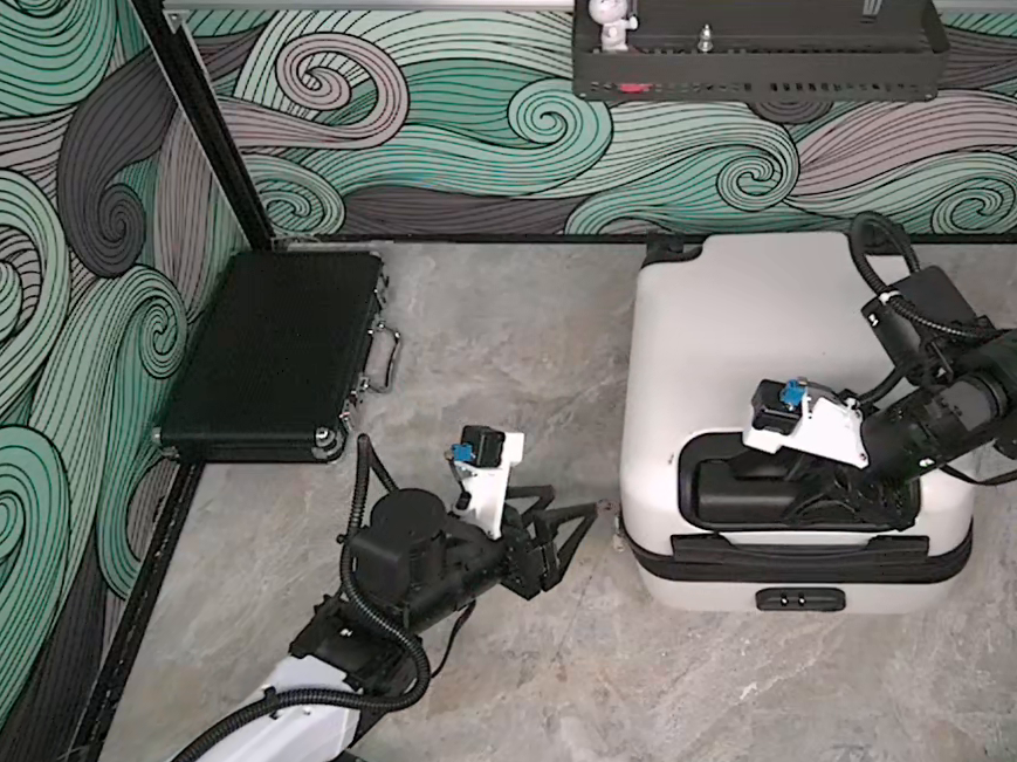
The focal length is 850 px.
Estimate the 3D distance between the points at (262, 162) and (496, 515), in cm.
70.2
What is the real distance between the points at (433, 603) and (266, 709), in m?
0.160
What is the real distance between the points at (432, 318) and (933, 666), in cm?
72.9
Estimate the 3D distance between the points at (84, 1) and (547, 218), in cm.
60.2
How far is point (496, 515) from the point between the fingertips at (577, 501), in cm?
10.8
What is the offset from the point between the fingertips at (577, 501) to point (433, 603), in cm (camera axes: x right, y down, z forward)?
-10.8, 5.3, -12.5
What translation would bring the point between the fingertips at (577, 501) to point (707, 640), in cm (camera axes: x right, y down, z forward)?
12.9, 15.7, 6.1
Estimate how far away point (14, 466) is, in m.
0.785
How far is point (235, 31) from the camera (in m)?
1.026
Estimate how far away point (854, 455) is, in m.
0.633
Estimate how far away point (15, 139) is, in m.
0.775
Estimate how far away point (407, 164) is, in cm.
116.6
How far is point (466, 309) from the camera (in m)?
1.164
